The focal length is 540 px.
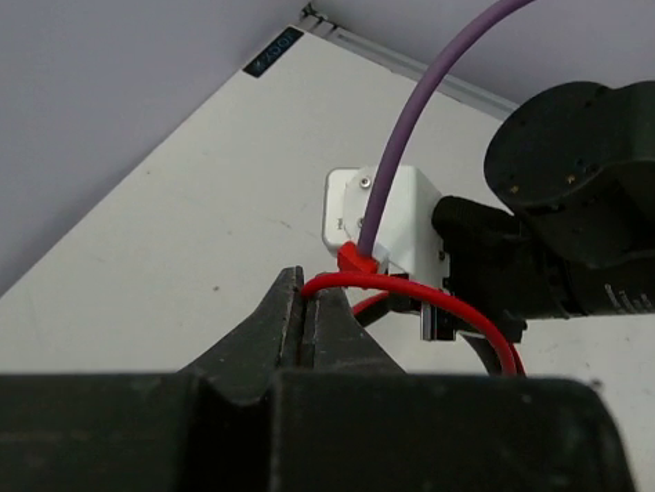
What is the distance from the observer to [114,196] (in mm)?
720

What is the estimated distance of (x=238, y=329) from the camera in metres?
0.103

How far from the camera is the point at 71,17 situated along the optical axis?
0.562 m

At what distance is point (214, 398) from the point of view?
42 millimetres

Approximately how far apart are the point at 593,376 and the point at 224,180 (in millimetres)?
485

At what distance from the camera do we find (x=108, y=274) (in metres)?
0.667

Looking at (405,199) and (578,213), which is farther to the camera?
(405,199)

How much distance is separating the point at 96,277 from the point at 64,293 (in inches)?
1.64

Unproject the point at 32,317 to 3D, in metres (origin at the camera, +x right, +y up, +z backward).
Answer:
(-0.354, -0.085, -0.654)

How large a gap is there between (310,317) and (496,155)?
148mm

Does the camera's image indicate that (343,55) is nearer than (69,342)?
No

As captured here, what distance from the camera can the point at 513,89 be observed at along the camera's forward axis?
73.4 centimetres

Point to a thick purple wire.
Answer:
(420, 97)

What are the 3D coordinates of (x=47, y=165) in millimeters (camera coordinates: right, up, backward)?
(-330, 95, -635)

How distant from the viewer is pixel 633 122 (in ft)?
0.606

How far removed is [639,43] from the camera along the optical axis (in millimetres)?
574

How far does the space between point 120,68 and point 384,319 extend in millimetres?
431

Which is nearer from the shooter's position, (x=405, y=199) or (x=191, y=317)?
(x=405, y=199)
